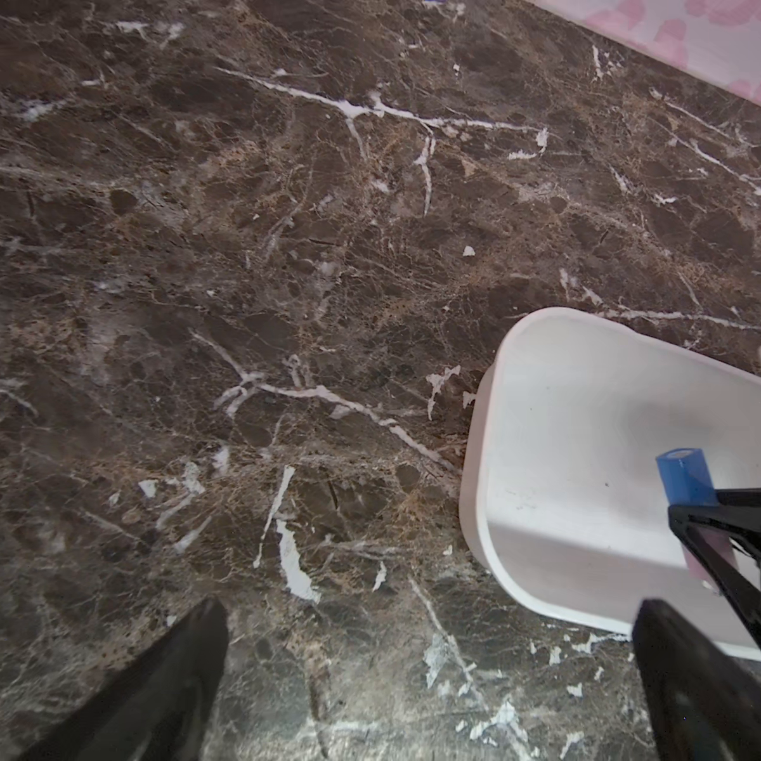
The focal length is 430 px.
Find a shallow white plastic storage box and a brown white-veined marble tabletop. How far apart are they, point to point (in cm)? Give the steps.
Shallow white plastic storage box: pixel (560, 408), depth ≈ 31.9 cm
Brown white-veined marble tabletop: pixel (232, 329), depth ≈ 27.5 cm
Gap in the image plane ≈ 23.1 cm
Depth gap = 31.9 - 27.5 = 4.4 cm
Total distance = sqrt(gap in the image plane^2 + depth gap^2) = sqrt(23.1^2 + 4.4^2) = 23.5 cm
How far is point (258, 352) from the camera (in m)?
0.276
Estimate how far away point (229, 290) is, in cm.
28.1
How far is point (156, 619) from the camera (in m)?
0.227
